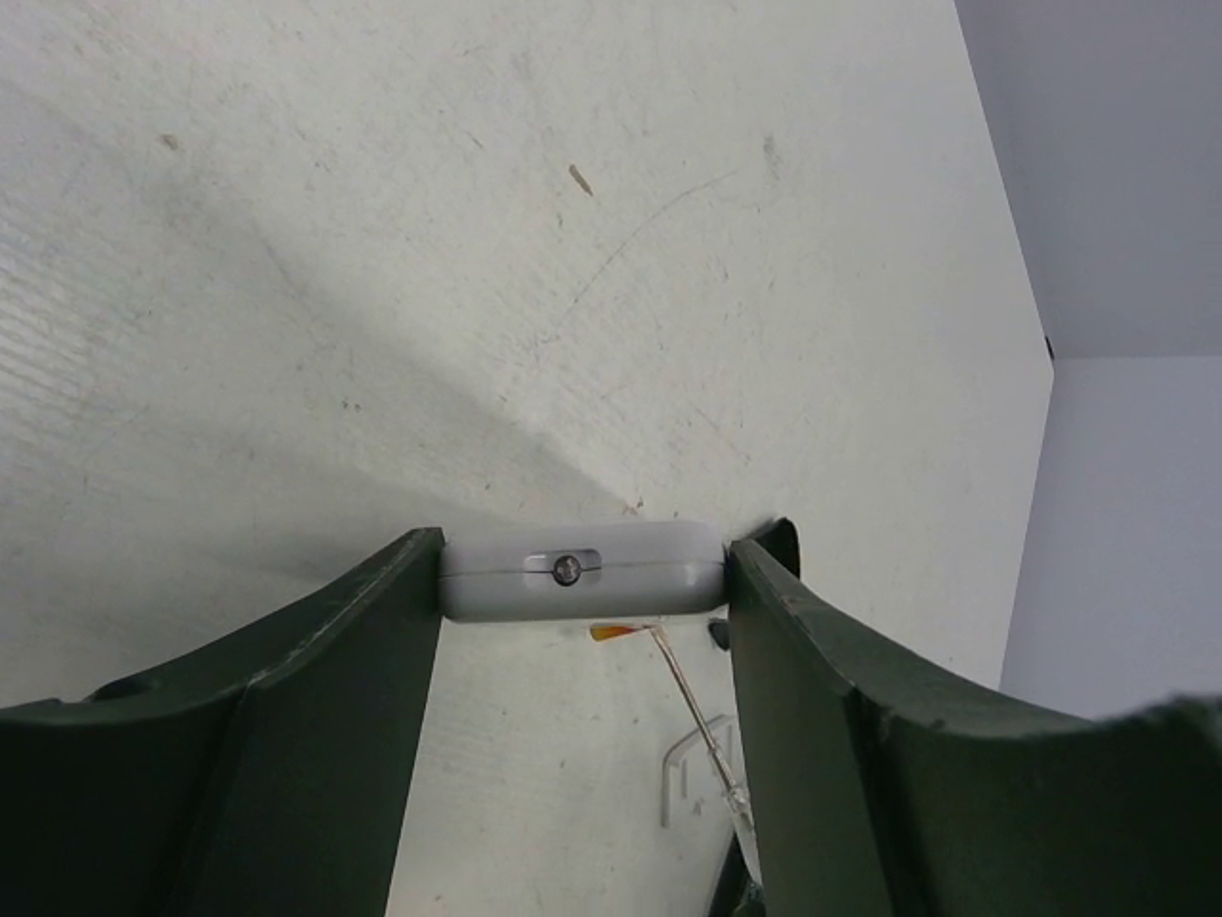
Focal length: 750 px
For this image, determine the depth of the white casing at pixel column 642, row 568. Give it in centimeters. 13.2
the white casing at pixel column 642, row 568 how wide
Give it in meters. 0.016
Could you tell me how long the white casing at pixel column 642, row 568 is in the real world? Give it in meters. 0.051
